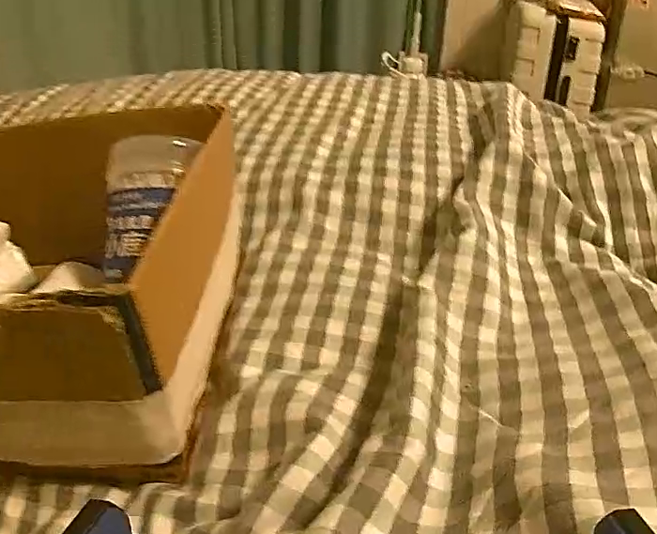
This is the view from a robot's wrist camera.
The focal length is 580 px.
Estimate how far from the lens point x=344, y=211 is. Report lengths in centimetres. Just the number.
39
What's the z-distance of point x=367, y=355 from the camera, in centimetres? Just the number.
30
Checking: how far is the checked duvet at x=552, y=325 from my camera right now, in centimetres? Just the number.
29
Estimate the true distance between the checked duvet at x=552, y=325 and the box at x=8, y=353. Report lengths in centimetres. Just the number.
26
